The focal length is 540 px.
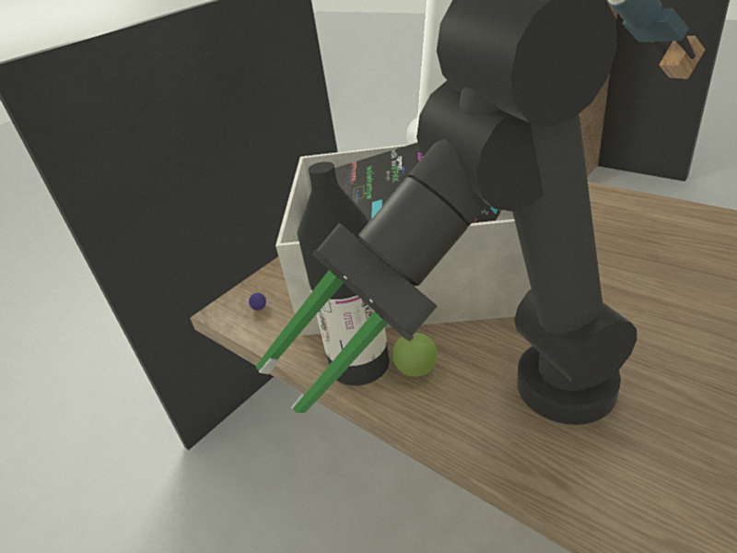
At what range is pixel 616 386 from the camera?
65.8 cm

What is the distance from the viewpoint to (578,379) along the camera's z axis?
0.612m

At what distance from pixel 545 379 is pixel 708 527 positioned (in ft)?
0.711

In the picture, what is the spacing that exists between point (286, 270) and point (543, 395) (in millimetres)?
384

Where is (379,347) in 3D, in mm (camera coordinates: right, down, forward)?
(14, 96, 738)

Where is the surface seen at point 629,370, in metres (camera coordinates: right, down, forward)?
(0.345, 0.124, 0.719)

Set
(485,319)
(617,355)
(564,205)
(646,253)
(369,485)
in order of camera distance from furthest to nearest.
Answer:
(369,485) → (646,253) → (485,319) → (617,355) → (564,205)

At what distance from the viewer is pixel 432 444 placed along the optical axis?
0.666 m

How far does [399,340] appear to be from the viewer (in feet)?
2.456

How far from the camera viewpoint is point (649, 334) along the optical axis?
2.513 ft

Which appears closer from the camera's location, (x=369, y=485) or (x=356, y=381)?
(x=356, y=381)

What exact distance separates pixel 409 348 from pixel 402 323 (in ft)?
0.898

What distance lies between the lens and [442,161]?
459mm

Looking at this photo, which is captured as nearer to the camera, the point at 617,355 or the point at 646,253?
the point at 617,355

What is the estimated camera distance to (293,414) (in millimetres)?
1543

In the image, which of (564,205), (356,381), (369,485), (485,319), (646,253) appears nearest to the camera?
(564,205)

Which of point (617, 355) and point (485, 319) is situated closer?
point (617, 355)

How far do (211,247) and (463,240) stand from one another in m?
0.790

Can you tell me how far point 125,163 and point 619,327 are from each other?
97.5cm

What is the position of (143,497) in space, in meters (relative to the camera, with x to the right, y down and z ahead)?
(-0.574, 0.562, 1.387)

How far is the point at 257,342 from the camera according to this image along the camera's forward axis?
861mm

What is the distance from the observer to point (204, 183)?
4.190 feet

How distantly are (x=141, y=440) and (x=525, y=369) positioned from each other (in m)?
1.240
